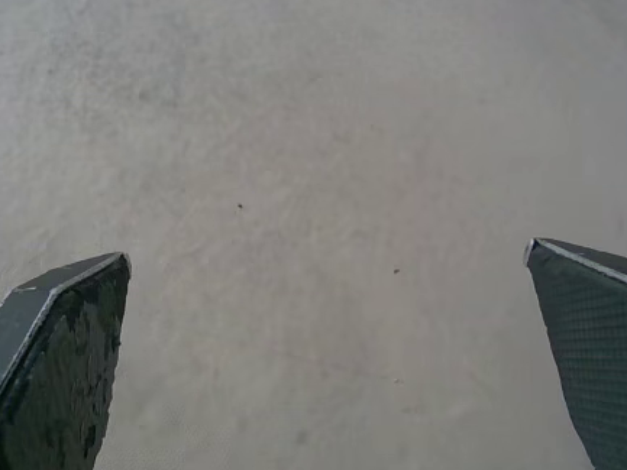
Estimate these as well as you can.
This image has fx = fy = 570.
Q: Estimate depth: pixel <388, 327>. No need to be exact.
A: 164 mm
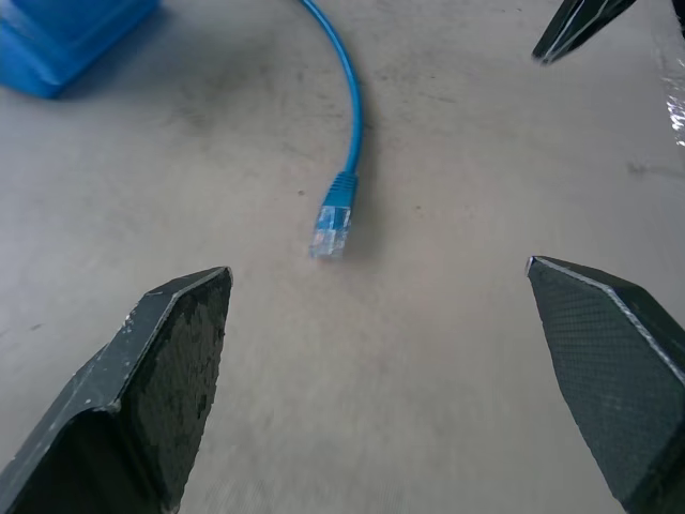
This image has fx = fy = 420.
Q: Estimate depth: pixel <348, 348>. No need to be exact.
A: 140 mm
